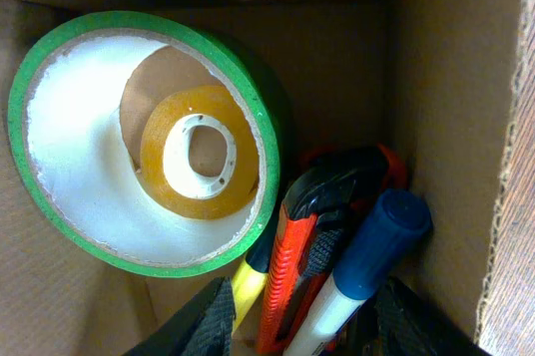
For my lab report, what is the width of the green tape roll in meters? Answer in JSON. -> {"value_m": 0.097}
